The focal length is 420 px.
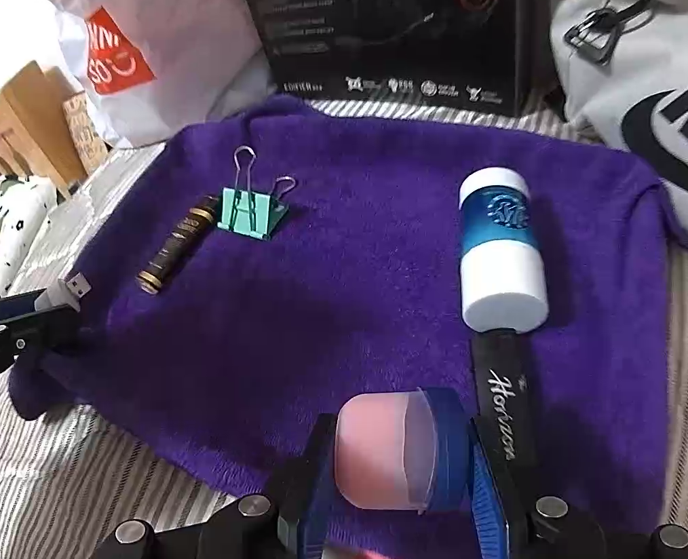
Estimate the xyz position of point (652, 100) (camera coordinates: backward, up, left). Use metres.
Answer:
(-0.152, 0.096, -0.148)

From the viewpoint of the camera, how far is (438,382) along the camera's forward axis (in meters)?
0.170

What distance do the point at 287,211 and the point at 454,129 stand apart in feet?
0.366

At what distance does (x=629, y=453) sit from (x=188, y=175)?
0.321m

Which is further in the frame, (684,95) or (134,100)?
(134,100)

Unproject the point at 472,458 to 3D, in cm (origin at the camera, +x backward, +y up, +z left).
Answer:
(-9.5, -4.5, -3.2)

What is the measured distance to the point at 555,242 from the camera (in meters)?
0.194

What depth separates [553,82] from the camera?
0.269 meters

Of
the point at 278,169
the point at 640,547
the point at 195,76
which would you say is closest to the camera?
the point at 640,547

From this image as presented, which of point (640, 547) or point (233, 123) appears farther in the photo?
point (233, 123)

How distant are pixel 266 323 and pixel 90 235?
24.2 cm

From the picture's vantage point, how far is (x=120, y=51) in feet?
0.867

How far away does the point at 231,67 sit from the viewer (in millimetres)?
327

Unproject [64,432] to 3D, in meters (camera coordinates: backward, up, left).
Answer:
(-0.216, -0.092, 0.188)

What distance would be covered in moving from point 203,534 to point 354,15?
31.0 cm

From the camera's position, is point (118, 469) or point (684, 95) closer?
point (684, 95)

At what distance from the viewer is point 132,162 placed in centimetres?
38.9

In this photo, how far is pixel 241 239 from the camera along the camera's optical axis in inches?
10.00

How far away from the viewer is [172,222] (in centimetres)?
28.3

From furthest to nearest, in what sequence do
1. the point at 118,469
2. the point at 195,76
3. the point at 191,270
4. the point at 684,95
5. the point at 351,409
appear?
the point at 195,76
the point at 191,270
the point at 118,469
the point at 684,95
the point at 351,409

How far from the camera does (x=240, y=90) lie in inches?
13.72

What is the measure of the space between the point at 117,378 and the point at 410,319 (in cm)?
17.3

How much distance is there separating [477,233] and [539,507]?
12.7 centimetres
